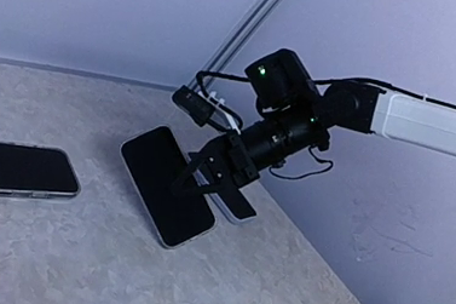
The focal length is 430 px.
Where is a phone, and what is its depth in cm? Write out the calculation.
Position in the image: (154, 159)
Edges: (141, 134), (192, 237)
Apparent span = √((192 - 141)² + (237 - 134)²) = 115 px
Actual span ≈ 14.7 cm
Distance = focal length · actual span / apparent span = 430 · 14.7 / 115 = 55.0 cm
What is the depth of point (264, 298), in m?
0.575
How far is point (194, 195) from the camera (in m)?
0.527
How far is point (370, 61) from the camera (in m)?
0.819
